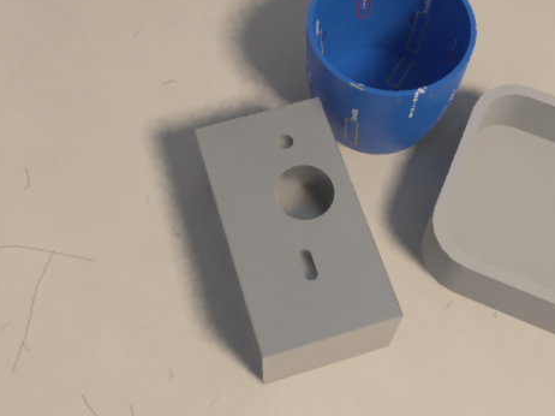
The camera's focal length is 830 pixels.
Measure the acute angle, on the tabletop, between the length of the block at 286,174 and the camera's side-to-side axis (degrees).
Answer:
73°
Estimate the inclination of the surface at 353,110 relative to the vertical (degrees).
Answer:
2°
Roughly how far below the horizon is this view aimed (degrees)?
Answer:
67°
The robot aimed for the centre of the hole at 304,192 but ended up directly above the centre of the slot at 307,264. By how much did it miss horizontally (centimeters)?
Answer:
3 cm
